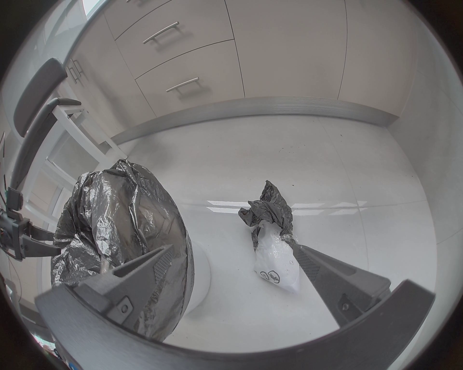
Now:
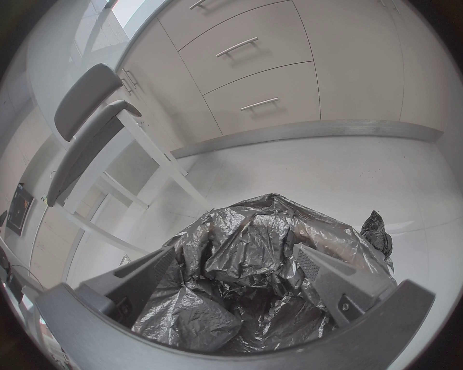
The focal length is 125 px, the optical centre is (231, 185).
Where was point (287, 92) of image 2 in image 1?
[209, 72]
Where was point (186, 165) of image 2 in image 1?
[127, 149]
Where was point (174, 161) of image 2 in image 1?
[114, 147]
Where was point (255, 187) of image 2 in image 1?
[177, 165]
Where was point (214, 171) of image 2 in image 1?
[148, 153]
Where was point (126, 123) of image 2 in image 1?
[59, 117]
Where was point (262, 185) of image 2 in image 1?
[183, 163]
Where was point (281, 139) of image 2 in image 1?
[213, 119]
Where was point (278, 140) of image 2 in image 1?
[211, 120]
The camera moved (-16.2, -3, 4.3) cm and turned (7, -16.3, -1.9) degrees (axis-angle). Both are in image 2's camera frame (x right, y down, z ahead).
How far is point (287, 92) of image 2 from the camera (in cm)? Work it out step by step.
Match in image 1: (209, 72)
Lens distortion: too large to triangulate
Depth by eye ≈ 36.6 cm
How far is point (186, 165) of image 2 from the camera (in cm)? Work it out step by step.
Match in image 1: (127, 149)
Lens distortion: too large to triangulate
Depth by eye ≈ 84.9 cm
